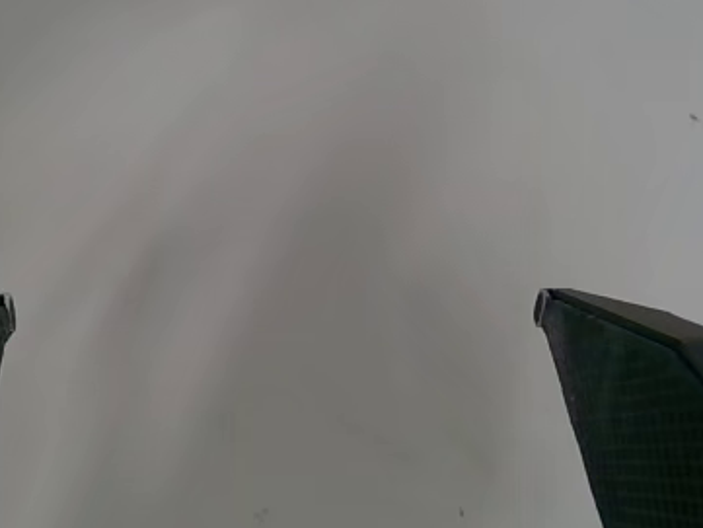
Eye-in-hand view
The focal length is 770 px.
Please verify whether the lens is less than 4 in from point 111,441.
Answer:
No.
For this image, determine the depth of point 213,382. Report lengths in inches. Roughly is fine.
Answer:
8 in.
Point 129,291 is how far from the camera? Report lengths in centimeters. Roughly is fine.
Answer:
22 cm.
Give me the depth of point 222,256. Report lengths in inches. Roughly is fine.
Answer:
9 in.
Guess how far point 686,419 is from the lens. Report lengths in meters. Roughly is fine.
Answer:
0.08 m.
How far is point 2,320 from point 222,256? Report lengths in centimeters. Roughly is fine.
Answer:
13 cm.
